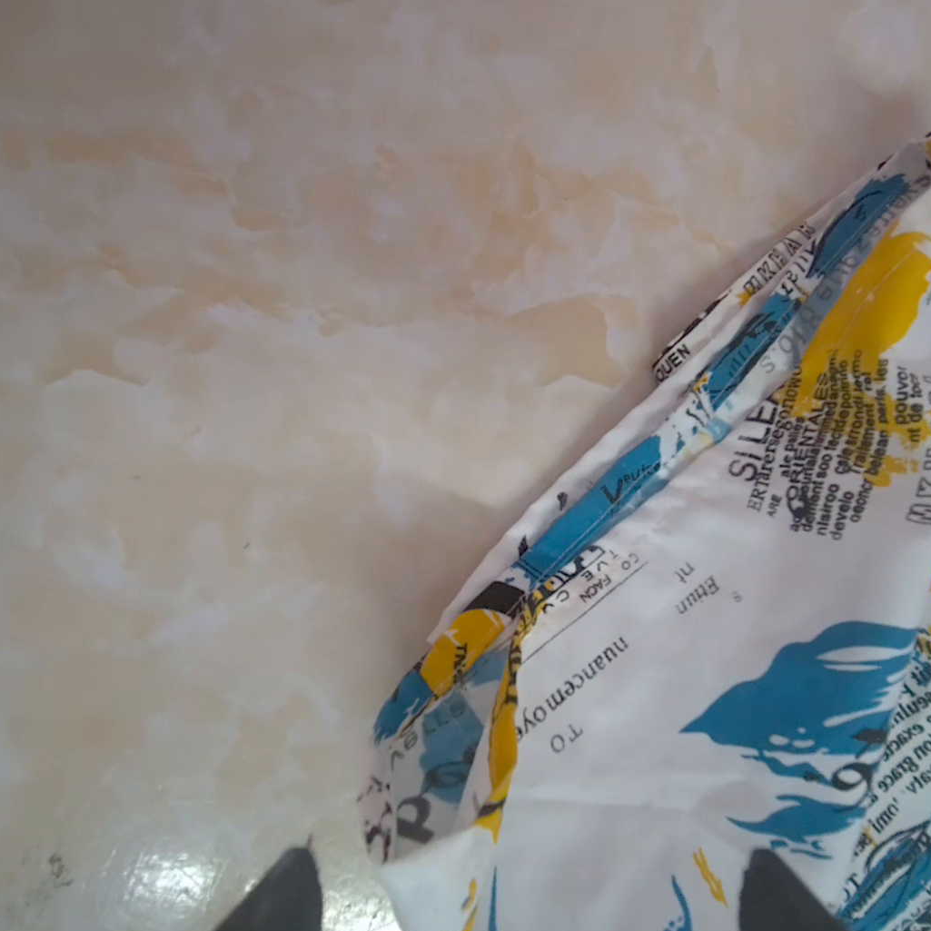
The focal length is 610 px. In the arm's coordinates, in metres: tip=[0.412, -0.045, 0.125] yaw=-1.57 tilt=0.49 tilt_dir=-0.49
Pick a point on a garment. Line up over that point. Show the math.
Garment: at (835, 630)
Going straight down, the gripper lands at: (472, 762)
Error right in the picture ~ 0.109 m
Error up in the picture ~ 0.021 m
Picture right, in the arm's axes = (cos(yaw), sin(yaw)) = (cos(-1.57), sin(-1.57)) = (0.001, -1.000)
Picture up, in the arm's axes = (-sin(yaw), cos(yaw)) = (1.000, 0.001)
Move = error right * picture right + error up * picture up = 0.109 * (0.001, -1.000) + 0.021 * (1.000, 0.001) = (0.021, -0.109) m
Target = tip + move = (0.412, -0.045) + (0.021, -0.109) = (0.433, -0.154) m
Distance to move = sqrt(0.021**2 + (-0.109)**2) = 0.111 m
Lined up before the move (within 0.02 m)? 0.111 >= 0.02, so no
